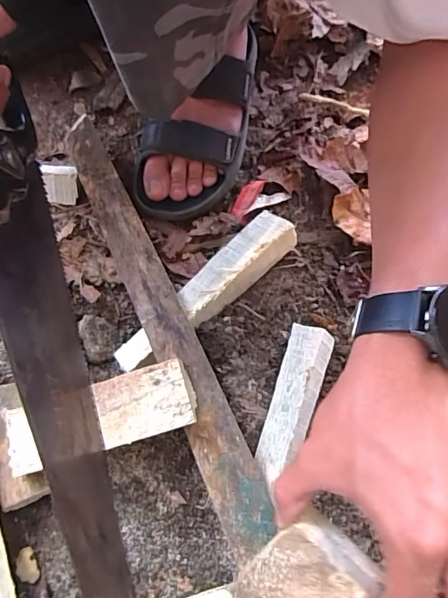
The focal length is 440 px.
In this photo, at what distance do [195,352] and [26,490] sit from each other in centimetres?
17.8

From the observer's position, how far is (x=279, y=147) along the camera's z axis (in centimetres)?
50.8

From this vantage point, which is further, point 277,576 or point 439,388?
point 277,576

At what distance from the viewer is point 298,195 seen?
504 mm

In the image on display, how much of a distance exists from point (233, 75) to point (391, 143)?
23.1cm

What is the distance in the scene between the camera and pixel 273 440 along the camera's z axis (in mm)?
397

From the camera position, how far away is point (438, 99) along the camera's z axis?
277mm

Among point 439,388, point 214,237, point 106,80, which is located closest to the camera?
point 439,388

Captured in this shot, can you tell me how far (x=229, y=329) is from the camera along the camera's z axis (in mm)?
435

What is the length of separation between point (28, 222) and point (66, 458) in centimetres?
18.2

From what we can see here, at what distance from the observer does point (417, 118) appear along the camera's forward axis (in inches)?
11.10

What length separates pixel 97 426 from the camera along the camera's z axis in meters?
0.331

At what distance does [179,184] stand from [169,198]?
0.017 meters

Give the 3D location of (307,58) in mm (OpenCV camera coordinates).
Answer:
(98, -293, 563)

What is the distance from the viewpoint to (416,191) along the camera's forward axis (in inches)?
10.50

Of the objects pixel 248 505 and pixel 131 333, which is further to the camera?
pixel 131 333

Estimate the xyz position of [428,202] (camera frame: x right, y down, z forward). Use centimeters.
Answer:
(11.2, -5.4, 26.6)

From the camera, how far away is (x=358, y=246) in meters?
0.482

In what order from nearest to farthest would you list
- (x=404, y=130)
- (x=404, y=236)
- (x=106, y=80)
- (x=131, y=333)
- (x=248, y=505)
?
(x=404, y=236)
(x=404, y=130)
(x=248, y=505)
(x=131, y=333)
(x=106, y=80)

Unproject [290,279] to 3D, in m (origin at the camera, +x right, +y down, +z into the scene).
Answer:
(0.066, -0.019, 0.470)

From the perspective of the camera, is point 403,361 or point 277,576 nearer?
point 403,361

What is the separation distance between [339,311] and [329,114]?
243 mm

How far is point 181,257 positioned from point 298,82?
278mm
